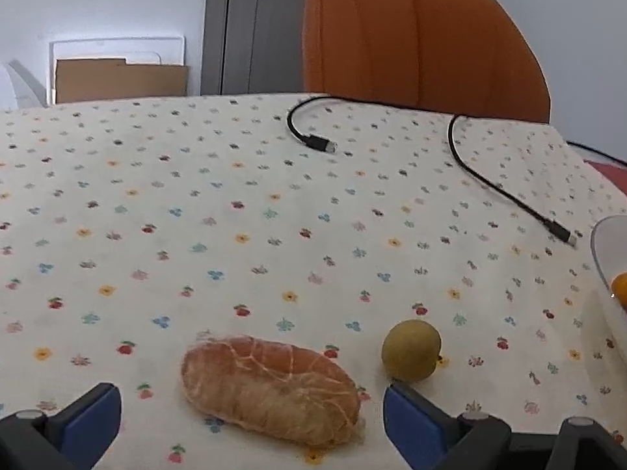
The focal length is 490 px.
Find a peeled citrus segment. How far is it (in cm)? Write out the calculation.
Position in the image: (272, 391)
Edges: (181, 364), (360, 414)
Apparent size = sqrt((360 - 181)**2 + (414 - 364)**2) = 186 px
Real size ~ 7.1 cm
Depth = focal length * real size / apparent size = 490 * 7.1 / 186 = 18.7 cm
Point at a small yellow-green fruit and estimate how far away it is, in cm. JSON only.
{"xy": [411, 359], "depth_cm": 19.2}
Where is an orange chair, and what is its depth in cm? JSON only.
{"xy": [415, 37], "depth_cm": 59.9}
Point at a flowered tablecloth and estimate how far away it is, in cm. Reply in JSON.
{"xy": [130, 245], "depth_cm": 25.7}
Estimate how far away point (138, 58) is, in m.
1.48
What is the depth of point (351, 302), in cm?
23.8
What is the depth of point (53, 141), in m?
0.35
